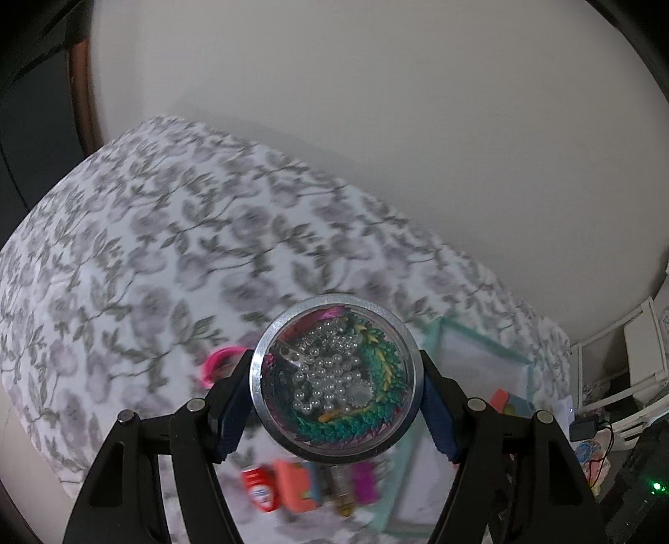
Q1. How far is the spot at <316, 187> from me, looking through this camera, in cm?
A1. Approximately 43.3 cm.

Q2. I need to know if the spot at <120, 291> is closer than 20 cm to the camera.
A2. no

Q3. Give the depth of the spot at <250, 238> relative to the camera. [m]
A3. Roughly 0.349 m from the viewpoint.

